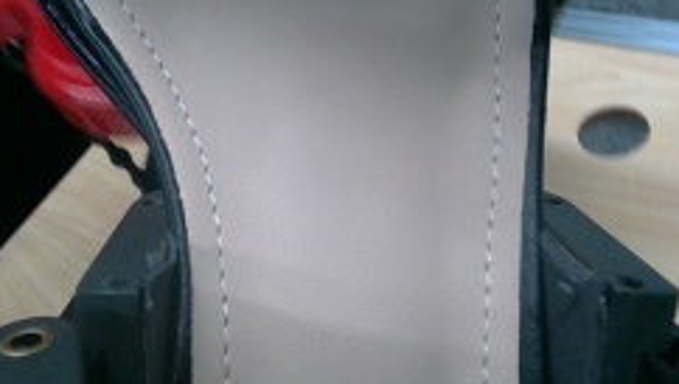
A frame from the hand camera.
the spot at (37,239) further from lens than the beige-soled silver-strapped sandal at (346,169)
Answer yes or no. yes
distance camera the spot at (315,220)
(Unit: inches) 3.1
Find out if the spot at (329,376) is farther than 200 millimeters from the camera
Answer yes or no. no
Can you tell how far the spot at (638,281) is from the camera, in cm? 7.3
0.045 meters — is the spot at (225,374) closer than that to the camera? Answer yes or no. no
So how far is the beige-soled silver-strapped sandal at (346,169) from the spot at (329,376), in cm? 2.7
